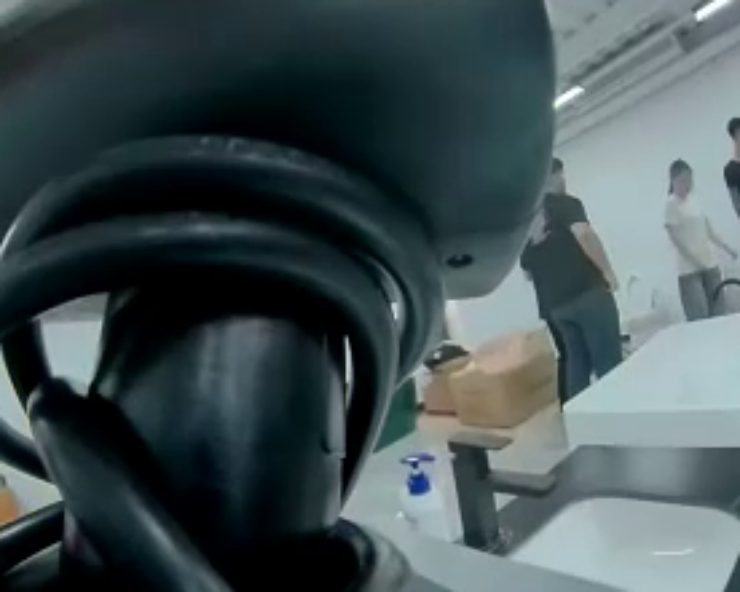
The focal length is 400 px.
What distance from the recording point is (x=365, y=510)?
238.8cm

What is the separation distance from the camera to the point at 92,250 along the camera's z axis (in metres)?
0.058

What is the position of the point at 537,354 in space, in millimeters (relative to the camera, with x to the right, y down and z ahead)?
(1409, 470, 3517)

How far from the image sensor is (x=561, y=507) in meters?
0.694

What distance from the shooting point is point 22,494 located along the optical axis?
6.863 feet

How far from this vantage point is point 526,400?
3.367 metres

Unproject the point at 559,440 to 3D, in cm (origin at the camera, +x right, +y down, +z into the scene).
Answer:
(133.7, 94.9, 280.0)

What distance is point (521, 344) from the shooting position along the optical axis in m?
3.531

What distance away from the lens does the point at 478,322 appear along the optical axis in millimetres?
5210

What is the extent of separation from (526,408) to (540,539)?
9.690 feet

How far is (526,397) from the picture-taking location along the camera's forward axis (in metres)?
3.371

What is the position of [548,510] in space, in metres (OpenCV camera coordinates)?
(0.333, 0.360, 0.690)

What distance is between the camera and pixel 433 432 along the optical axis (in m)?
3.637
